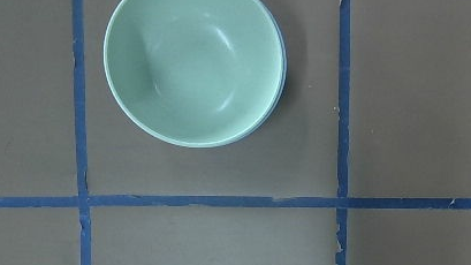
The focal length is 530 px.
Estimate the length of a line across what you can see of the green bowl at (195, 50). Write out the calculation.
True size ≈ 14.0 cm
Edge pixels: (104, 58), (285, 58)
Size in pixels = 285 - 104 = 181 px
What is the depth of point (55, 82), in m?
0.490
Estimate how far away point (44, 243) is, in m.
0.503
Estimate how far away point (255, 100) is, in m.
0.451
